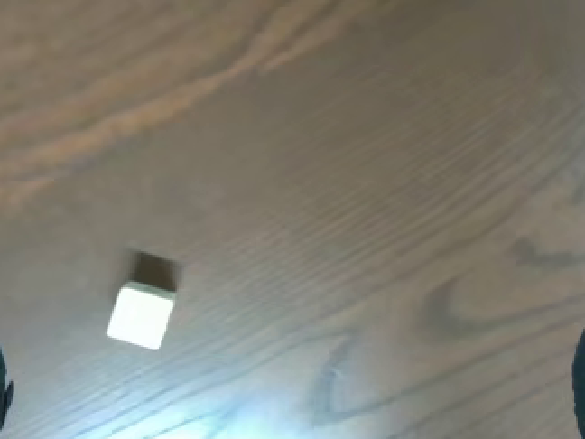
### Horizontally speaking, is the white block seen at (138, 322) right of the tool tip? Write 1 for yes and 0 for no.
0

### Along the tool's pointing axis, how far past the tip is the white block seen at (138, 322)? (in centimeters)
19.8 cm

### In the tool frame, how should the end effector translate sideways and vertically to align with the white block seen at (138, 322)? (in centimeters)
8.4 cm left, then 15.9 cm down

